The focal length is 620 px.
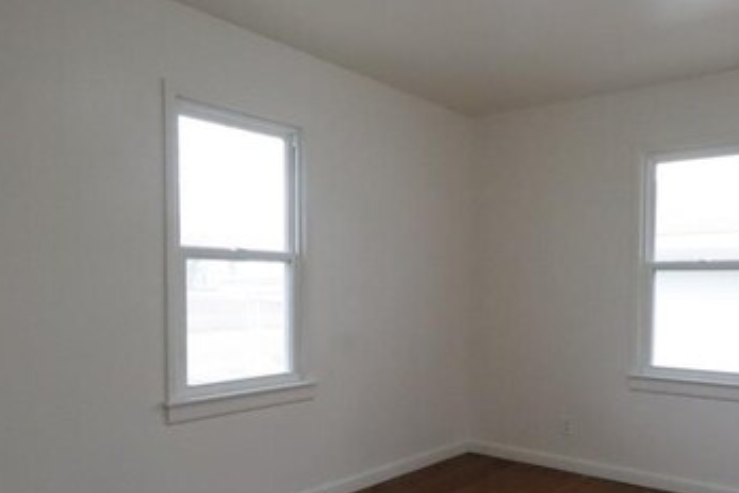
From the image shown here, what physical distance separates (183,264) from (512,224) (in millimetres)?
2523

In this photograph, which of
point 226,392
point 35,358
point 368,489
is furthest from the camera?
point 368,489

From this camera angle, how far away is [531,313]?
459 centimetres

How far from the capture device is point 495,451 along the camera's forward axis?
471 centimetres

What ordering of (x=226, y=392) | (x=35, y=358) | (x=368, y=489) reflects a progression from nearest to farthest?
(x=35, y=358)
(x=226, y=392)
(x=368, y=489)

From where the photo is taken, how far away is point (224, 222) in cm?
353

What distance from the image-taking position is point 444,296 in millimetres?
4782

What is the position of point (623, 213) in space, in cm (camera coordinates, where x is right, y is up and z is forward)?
(175, 23, 411)

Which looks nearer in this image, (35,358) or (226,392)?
(35,358)

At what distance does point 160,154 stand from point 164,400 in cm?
120

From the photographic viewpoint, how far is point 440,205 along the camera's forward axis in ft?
15.7

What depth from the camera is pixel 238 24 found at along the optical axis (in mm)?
3565

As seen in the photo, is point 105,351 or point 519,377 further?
point 519,377

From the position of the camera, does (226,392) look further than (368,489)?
No

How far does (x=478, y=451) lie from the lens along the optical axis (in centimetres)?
483

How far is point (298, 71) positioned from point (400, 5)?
906 millimetres

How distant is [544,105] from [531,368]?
198 cm

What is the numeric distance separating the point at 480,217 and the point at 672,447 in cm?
226

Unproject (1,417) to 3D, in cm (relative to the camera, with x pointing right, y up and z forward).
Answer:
(-146, -71, 270)

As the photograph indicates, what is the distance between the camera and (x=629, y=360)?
4005 mm

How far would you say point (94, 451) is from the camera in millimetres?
2934

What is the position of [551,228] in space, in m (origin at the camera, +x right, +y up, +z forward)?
(1.36, 0.13, 4.52)

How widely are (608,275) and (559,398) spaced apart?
99cm
